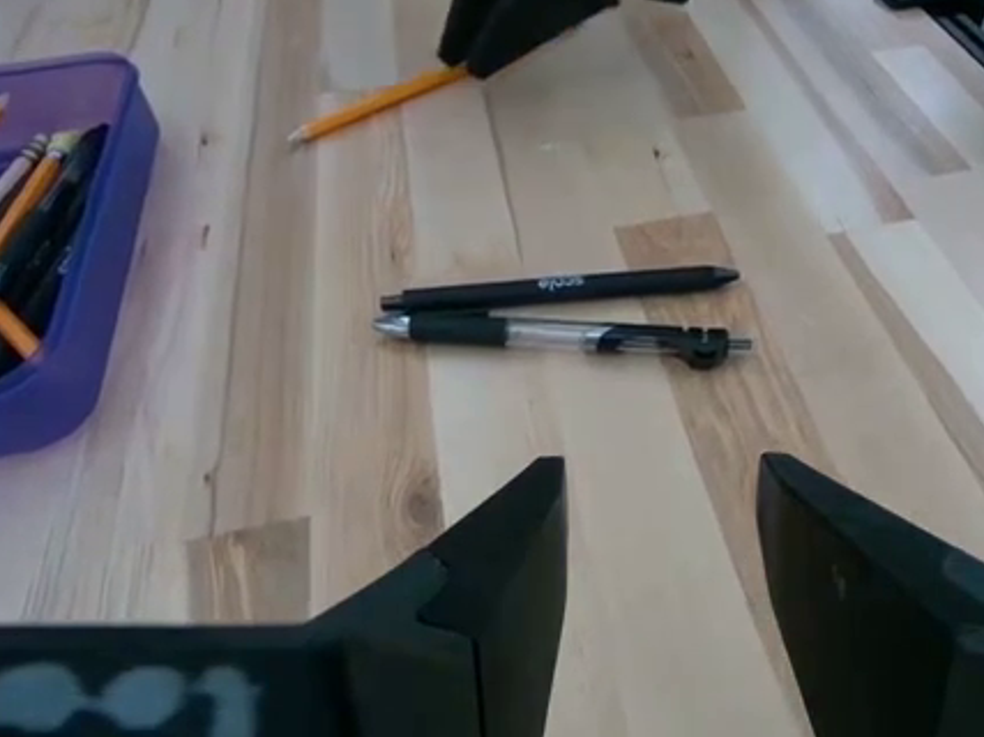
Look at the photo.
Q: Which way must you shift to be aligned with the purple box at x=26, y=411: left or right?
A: left
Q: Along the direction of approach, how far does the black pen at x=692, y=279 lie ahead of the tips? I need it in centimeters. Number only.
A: 20.2
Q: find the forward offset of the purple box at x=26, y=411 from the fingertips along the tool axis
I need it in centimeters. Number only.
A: 13.0
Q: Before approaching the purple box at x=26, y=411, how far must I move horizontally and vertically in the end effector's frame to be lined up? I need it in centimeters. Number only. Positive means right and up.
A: -20.3, -4.5
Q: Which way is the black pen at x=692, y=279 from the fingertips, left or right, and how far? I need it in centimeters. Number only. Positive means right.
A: +2.6
